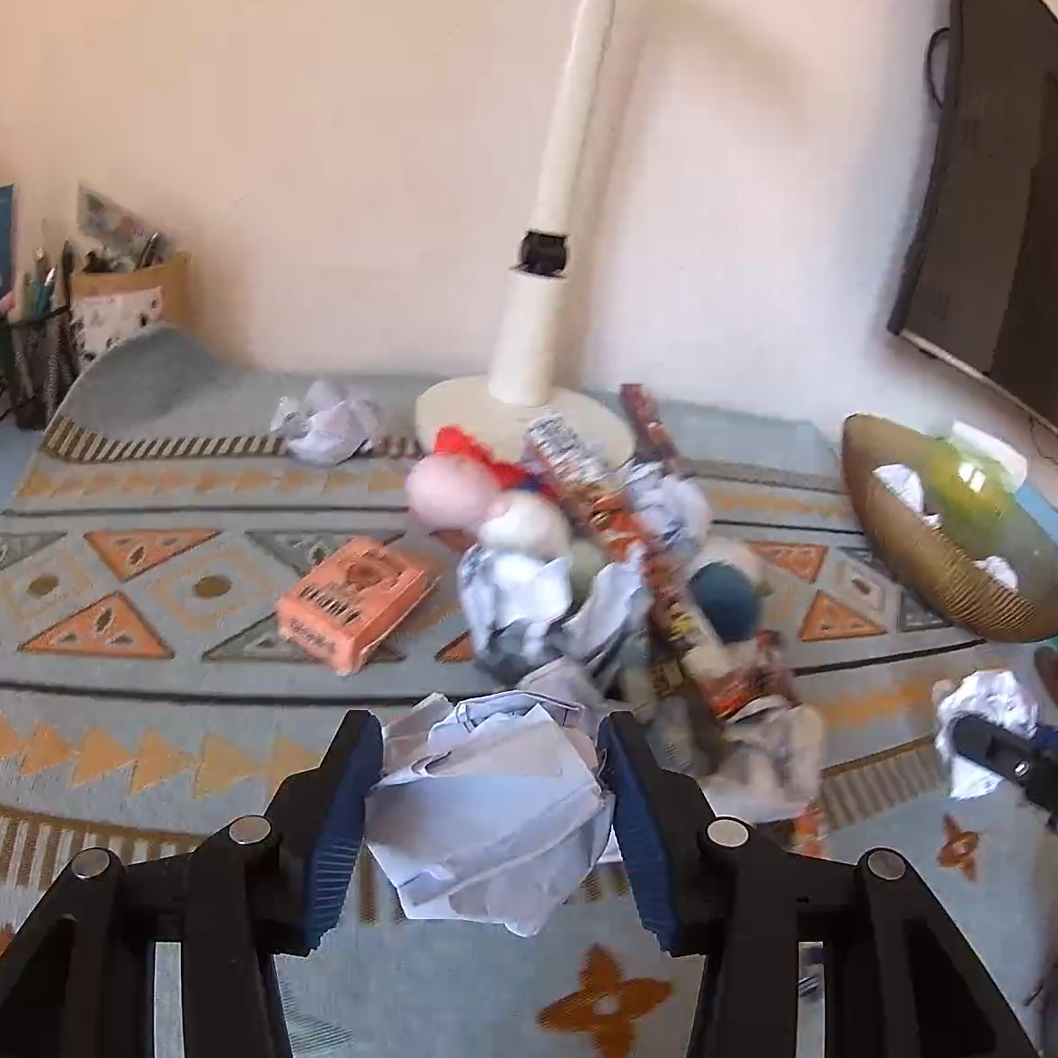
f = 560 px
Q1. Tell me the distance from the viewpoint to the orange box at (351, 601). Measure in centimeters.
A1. 21.9 cm

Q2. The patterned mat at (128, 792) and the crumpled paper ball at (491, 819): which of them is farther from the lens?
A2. the patterned mat

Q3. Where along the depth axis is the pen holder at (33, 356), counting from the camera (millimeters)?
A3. 303 mm

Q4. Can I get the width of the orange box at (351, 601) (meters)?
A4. 0.061 m

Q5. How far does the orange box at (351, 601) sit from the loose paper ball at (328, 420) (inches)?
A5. 5.5 in

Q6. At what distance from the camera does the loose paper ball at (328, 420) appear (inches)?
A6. 12.1 in

